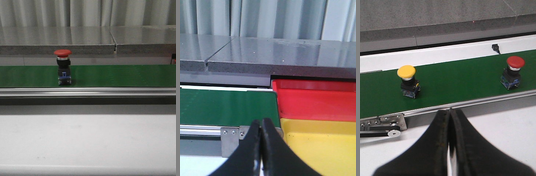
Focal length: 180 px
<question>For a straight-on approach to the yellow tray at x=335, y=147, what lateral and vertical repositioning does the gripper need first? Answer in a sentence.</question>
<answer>Shift it 153 mm to the right and 188 mm down.</answer>
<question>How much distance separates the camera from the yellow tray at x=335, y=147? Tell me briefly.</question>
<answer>Close to 382 mm.</answer>
